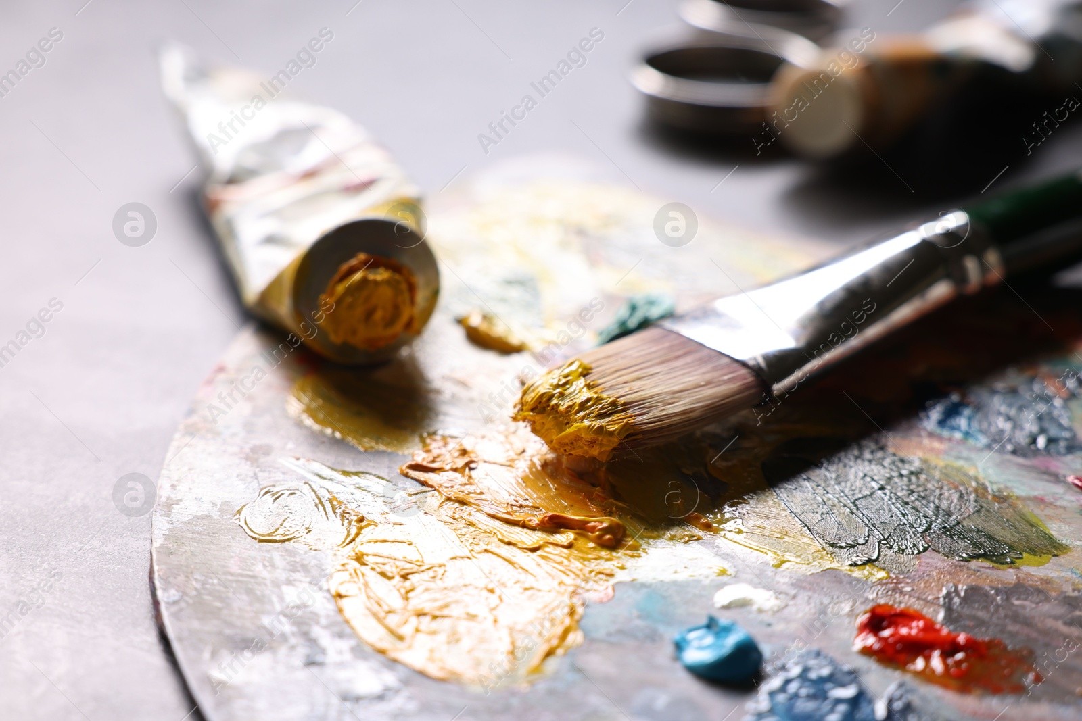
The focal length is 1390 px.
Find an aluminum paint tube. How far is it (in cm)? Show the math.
Position in the image: (306, 212)
Edges: (176, 45), (406, 342)
Apparent span = sqrt((406 - 176)^2 + (342 - 45)^2) = 376 px
Physical span ≈ 6.3 cm
Depth = focal length * physical span / apparent span = 1390 * 6.3 / 376 = 23.3 cm
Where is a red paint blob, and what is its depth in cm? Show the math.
Position in the image: (943, 653)
Edges: (858, 627), (1040, 681)
Apparent span = sqrt((1040 - 858)^2 + (681 - 627)^2) = 190 px
Physical span ≈ 2.3 cm
Depth = focal length * physical span / apparent span = 1390 * 2.3 / 190 = 16.8 cm
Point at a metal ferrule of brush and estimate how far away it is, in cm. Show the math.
Position in the image: (847, 302)
Edges: (681, 334), (993, 246)
Apparent span = sqrt((993 - 681)^2 + (334 - 246)^2) = 324 px
Physical span ≈ 5.0 cm
Depth = focal length * physical span / apparent span = 1390 * 5.0 / 324 = 21.5 cm
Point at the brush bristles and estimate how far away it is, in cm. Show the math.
Position in the image: (670, 384)
Edges: (590, 371), (761, 396)
Apparent span = sqrt((761 - 590)^2 + (396 - 371)^2) = 173 px
Physical span ≈ 2.4 cm
Depth = focal length * physical span / apparent span = 1390 * 2.4 / 173 = 19.3 cm
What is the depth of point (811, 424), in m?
0.206
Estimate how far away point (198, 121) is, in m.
0.258
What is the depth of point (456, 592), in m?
0.174
